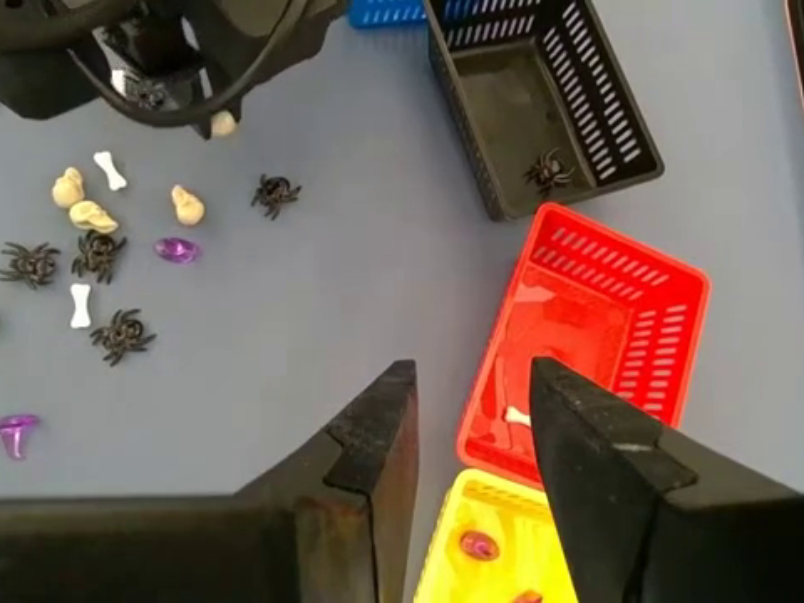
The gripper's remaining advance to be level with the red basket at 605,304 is 245 millimetres.
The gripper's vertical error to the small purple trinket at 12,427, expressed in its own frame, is 107 millimetres down.
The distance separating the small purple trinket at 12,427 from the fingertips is 289 millimetres.
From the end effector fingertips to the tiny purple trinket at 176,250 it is 265 millimetres.
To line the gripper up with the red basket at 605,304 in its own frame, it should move 115 millimetres to the right and 75 millimetres down.
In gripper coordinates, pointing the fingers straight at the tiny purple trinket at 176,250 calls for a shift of 154 millimetres to the left and 29 millimetres down.
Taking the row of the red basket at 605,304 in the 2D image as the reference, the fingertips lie below it.
